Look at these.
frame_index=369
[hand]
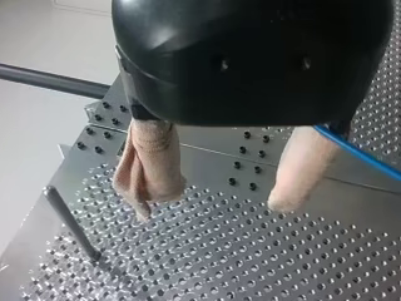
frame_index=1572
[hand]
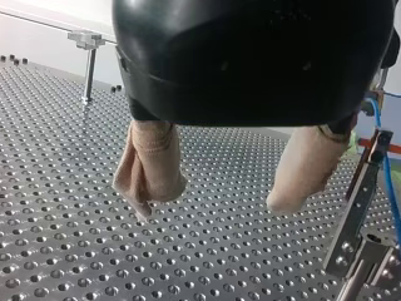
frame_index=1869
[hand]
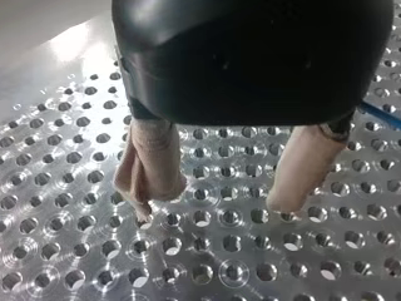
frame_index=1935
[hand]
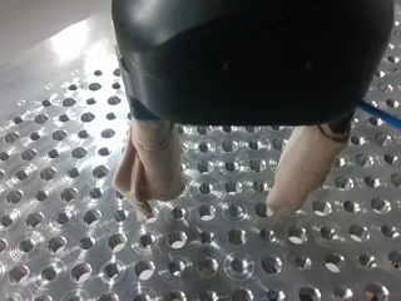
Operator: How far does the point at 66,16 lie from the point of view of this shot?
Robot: 31.2 cm.
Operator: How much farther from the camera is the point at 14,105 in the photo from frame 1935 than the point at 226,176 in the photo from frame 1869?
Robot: 4.2 cm.
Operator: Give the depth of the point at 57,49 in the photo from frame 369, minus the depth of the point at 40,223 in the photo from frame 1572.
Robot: 151.6 cm.
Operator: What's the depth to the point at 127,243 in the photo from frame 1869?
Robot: 17.8 cm.
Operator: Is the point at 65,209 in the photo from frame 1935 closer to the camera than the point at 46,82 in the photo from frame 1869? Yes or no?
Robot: Yes.
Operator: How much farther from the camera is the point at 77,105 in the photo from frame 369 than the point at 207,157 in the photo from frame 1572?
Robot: 100.0 cm.
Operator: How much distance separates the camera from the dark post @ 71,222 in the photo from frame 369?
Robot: 40.5 cm.
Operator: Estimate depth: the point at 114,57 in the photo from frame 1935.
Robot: 27.3 cm.
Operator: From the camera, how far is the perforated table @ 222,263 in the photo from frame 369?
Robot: 46.9 cm.
